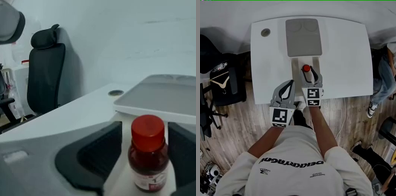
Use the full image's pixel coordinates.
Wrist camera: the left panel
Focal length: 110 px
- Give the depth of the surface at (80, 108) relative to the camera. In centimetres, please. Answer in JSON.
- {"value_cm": 42}
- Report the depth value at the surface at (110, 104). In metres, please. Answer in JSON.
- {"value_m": 0.42}
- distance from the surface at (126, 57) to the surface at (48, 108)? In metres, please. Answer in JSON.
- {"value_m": 0.67}
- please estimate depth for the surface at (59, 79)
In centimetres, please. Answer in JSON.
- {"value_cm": 80}
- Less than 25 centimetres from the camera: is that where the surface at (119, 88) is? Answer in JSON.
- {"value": false}
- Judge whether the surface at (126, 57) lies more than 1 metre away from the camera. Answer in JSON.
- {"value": false}
